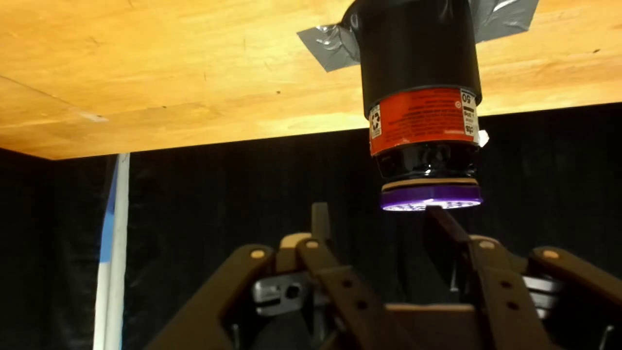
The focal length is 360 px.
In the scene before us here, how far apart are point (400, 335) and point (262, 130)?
441 mm

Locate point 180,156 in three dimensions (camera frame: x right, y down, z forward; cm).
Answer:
(-31.1, -4.9, 83.7)

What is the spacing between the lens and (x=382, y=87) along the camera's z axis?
9.23 inches

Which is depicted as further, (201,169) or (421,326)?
(201,169)

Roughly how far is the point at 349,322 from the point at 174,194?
2.653 feet

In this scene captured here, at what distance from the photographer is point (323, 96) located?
0.392m

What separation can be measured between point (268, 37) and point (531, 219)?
0.627 m

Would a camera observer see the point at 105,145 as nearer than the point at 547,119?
Yes

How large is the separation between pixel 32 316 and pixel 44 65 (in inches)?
22.56

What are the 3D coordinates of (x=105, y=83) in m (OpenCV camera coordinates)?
(-0.200, -0.090, 0.345)

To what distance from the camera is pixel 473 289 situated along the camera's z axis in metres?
0.108

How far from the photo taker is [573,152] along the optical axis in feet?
2.247

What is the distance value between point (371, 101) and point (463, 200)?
0.291 ft

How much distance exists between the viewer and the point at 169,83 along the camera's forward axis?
0.350m

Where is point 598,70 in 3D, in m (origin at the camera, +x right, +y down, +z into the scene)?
(0.285, -0.106, 0.355)

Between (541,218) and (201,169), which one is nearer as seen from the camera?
(541,218)

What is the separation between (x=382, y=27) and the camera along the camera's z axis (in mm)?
235

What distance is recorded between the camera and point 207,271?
0.762m

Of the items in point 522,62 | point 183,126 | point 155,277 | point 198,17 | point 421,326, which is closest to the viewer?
point 421,326

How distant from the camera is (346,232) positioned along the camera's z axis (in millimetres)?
711

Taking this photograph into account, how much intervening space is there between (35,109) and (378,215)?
555mm

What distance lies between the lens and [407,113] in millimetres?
224

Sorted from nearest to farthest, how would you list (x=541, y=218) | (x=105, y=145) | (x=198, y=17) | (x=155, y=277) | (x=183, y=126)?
(x=198, y=17), (x=183, y=126), (x=105, y=145), (x=541, y=218), (x=155, y=277)
